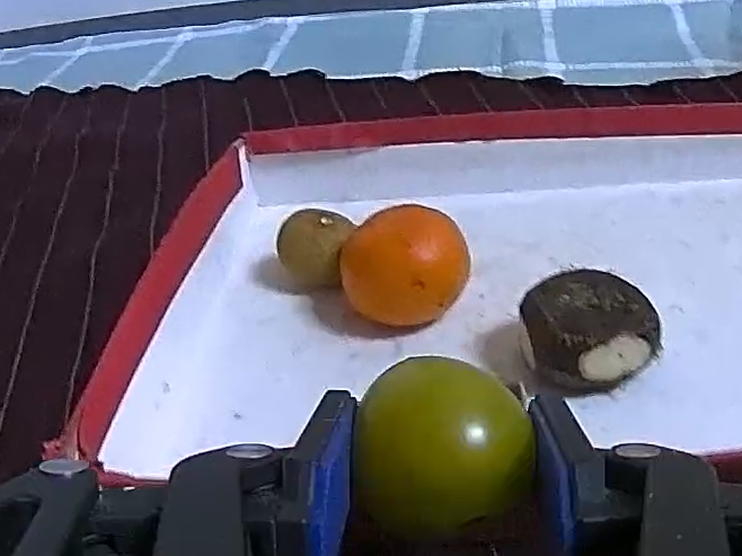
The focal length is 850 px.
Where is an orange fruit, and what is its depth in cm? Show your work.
Pixel: (403, 265)
Opposite edges: (339, 266), (469, 266)
Size in pixels = 469 - 339 = 130 px
Real size ≈ 4.2 cm
Depth = focal length × real size / size in pixels = 850 × 4.2 / 130 = 27.5 cm
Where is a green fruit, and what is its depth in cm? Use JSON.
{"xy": [447, 453], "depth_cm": 13.1}
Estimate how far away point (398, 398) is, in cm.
13.9
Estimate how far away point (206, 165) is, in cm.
40.3
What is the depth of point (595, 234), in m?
0.325
